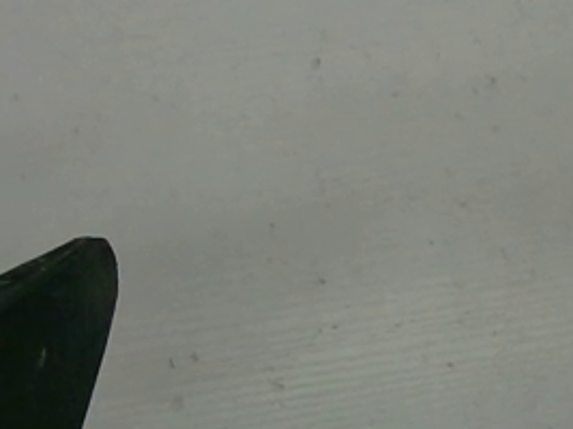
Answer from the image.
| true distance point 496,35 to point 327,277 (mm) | 133 |
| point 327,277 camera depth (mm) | 317 |
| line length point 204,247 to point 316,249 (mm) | 41 |
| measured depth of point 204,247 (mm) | 317 |
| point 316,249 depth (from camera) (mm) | 320 |
